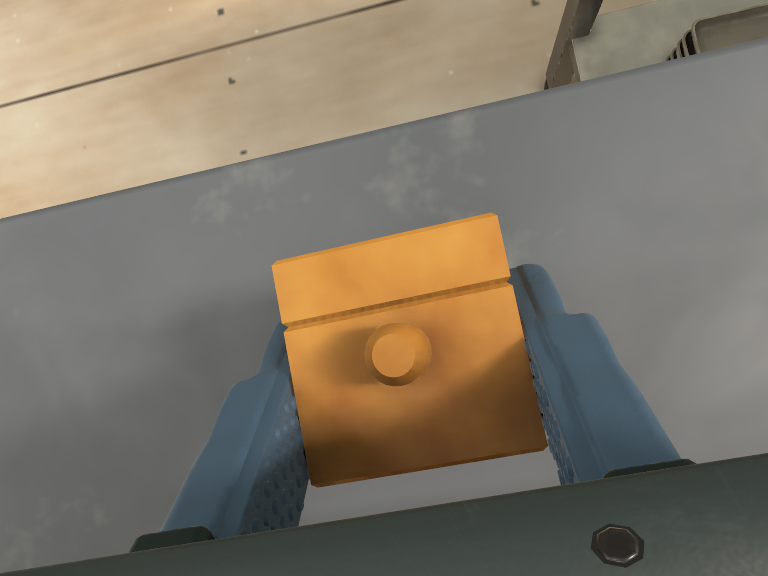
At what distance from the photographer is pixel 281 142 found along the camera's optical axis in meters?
1.150

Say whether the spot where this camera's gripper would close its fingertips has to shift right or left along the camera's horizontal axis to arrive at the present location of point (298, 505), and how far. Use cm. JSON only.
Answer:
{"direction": "left", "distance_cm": 2.5}

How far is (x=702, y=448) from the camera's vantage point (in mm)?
203

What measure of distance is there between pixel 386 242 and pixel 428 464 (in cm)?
4.7

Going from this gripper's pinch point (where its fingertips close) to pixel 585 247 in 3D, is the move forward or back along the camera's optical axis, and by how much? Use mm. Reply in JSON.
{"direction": "forward", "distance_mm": 62}

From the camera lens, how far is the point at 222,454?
4.08 inches

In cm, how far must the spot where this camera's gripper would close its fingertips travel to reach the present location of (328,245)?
8.7

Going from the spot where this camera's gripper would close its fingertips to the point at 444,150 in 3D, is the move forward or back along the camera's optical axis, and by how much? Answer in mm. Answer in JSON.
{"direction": "forward", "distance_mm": 73}

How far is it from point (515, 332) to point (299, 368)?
0.046m

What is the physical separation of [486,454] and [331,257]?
5.2 cm

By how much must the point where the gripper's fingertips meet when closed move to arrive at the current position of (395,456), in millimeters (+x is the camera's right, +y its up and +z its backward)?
(-6, -26, 34)

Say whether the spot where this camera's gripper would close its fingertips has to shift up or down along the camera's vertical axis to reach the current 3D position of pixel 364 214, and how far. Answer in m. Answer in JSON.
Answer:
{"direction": "up", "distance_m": 0.039}

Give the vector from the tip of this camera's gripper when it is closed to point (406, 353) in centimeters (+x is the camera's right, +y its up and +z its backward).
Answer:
(-0.4, -0.3, 4.8)

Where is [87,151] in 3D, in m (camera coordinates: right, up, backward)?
(-0.639, 0.294, -1.216)

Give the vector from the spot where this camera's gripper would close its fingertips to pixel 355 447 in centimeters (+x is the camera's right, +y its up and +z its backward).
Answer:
(-1.4, -2.4, 3.3)

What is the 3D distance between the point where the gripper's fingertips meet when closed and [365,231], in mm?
83

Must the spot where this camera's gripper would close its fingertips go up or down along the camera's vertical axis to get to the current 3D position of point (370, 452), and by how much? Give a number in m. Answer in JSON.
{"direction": "down", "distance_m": 0.025}

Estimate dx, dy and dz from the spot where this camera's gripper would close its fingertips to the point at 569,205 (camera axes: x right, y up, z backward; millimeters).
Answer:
(63, 41, -64)

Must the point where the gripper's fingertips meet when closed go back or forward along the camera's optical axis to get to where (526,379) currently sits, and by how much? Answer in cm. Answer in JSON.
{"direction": "back", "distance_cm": 3.7}

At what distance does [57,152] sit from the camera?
1228mm
